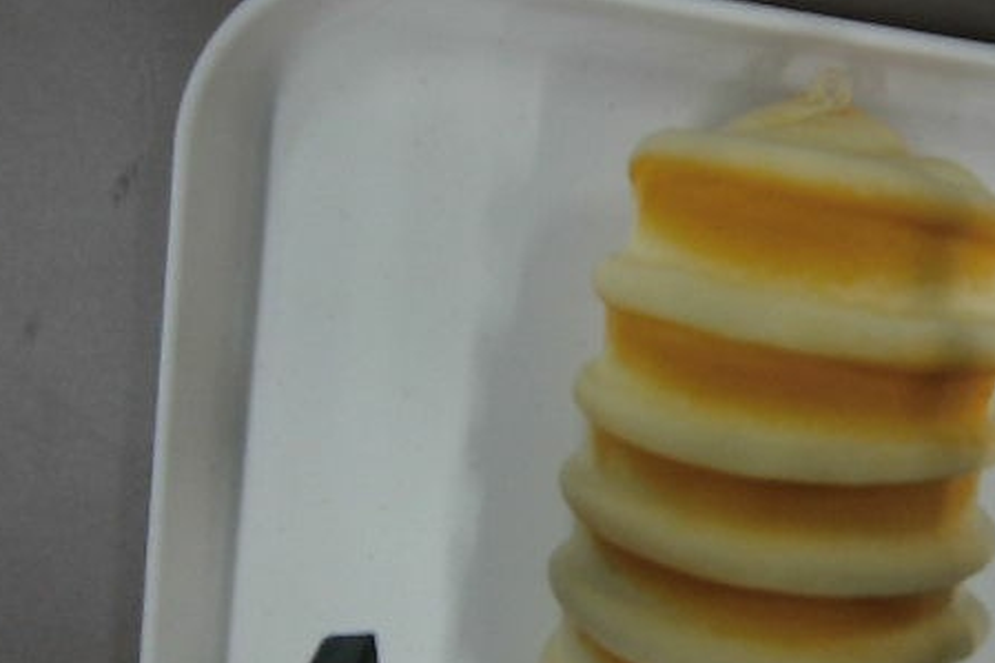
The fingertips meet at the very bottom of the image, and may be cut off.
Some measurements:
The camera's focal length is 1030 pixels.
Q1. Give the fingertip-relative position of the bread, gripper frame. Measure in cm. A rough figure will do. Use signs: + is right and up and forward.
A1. (1, 4, -2)

